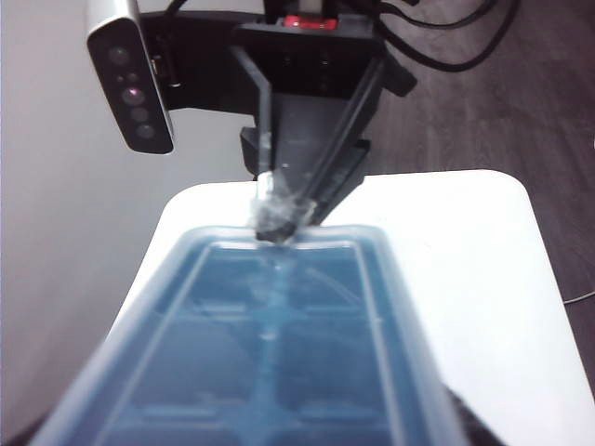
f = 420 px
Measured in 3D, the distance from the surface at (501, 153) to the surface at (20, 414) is 157.2 centimetres.
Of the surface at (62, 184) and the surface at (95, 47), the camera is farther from the surface at (62, 184).
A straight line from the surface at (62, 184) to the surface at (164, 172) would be 30.6 centimetres long.
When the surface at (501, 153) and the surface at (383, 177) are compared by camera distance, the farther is the surface at (501, 153).
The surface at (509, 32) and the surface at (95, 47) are 255.7 centimetres apart.
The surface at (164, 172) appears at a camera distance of 106.7 centimetres.
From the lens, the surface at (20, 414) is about 68.9 centimetres away.
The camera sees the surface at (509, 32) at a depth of 224.9 centimetres.
